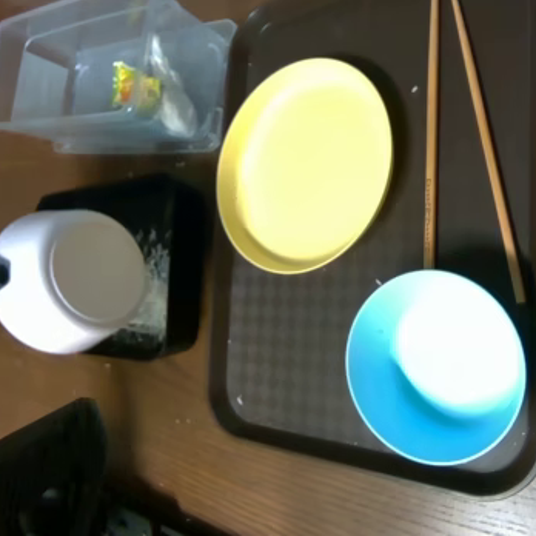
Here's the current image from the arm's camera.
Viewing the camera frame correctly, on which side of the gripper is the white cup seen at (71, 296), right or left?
left
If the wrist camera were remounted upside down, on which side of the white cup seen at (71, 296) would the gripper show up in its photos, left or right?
left
